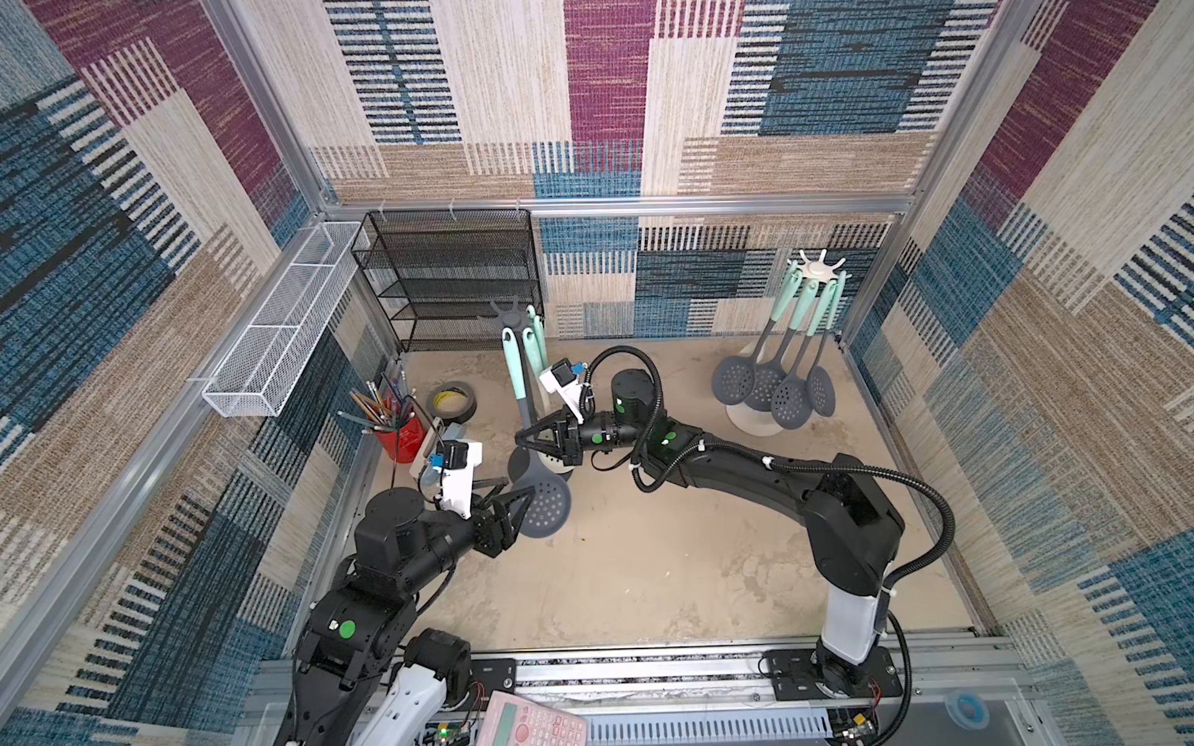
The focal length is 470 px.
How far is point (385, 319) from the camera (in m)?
1.007
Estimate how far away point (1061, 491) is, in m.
0.680
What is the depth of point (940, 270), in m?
0.913
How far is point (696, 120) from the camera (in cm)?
84.4
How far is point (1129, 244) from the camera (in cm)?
58.3
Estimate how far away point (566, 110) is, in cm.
82.5
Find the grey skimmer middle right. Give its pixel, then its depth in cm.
(767, 375), 95.7 cm
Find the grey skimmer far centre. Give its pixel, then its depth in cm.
(733, 377), 97.3 cm
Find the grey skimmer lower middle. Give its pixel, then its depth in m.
(792, 400), 0.935 m
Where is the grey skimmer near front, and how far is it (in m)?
(820, 389), 0.955 m
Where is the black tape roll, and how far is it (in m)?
(451, 400), 1.114 m
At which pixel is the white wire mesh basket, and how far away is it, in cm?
(260, 373), 71.9 cm
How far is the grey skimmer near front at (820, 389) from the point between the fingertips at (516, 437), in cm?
62.3
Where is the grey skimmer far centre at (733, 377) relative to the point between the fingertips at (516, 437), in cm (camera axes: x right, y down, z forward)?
40.2, -9.7, 25.2
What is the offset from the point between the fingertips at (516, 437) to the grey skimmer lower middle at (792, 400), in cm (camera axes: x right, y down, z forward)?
50.8, -5.1, 21.4
